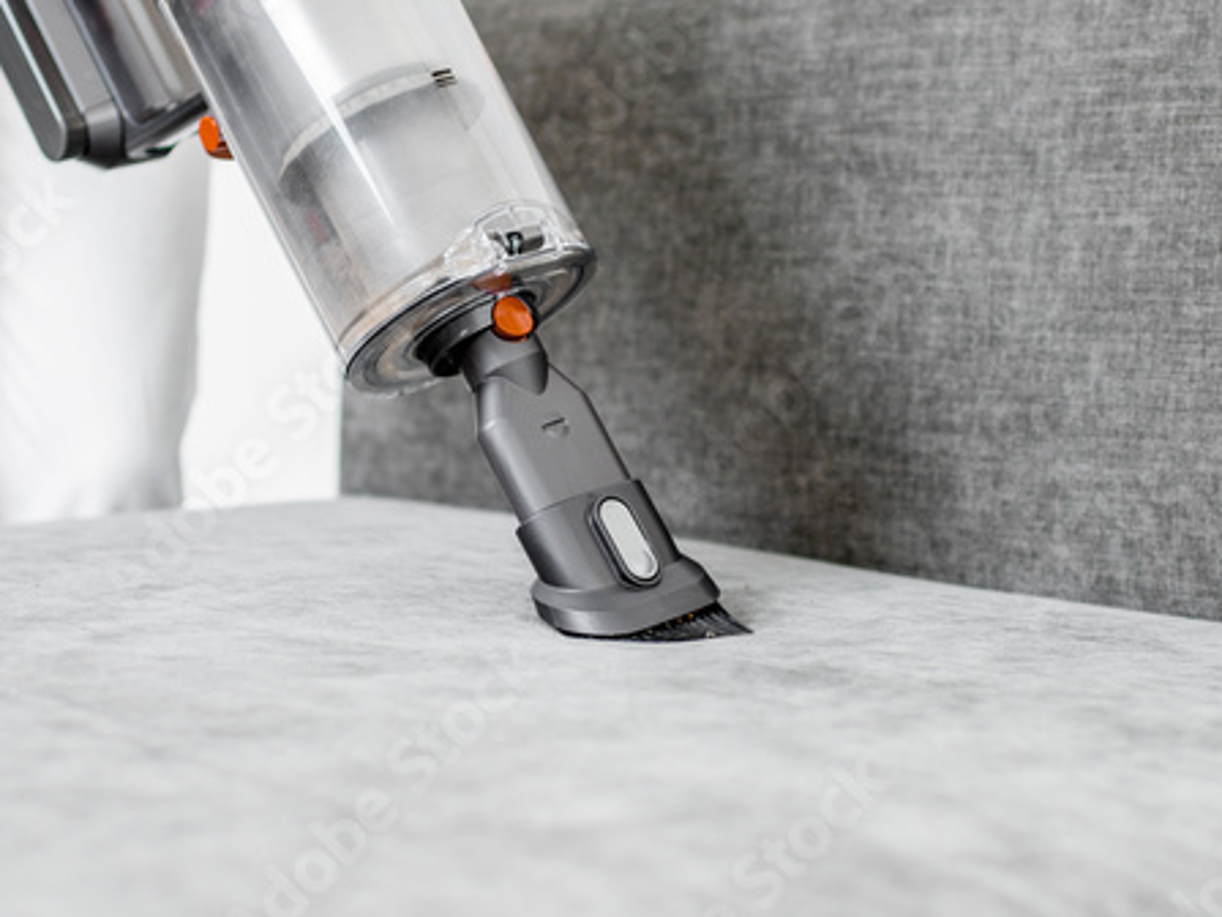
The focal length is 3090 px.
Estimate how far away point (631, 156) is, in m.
1.509
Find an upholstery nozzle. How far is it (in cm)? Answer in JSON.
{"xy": [579, 503], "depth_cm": 118.7}
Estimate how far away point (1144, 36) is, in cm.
129.5
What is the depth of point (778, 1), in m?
1.430
